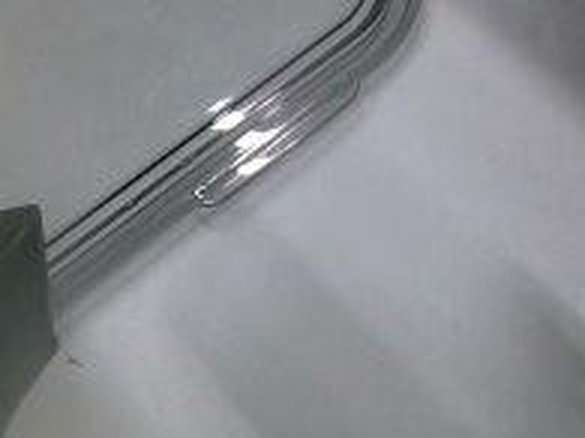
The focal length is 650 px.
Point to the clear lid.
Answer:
(13, 13)

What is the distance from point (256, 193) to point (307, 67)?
1.24 inches

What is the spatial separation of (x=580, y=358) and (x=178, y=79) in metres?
0.099

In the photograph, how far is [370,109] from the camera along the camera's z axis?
0.138 metres

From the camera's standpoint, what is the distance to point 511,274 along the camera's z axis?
0.121 metres

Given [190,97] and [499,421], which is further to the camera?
[190,97]

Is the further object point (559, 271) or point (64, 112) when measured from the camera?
point (64, 112)

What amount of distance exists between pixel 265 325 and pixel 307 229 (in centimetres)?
2.1

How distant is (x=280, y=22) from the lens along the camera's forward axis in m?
0.149

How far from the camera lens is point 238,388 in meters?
0.119

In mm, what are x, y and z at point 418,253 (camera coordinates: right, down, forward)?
(24, 6, 125)

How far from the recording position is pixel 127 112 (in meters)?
0.145

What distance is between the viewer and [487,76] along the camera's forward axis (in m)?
0.138

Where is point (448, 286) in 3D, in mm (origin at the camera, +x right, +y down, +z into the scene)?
(29, 12, 122)

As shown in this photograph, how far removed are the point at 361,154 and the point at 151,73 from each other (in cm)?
5.3

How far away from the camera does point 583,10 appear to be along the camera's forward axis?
0.465 feet

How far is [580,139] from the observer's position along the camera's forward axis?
13.0cm

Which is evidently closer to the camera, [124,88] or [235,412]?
[235,412]
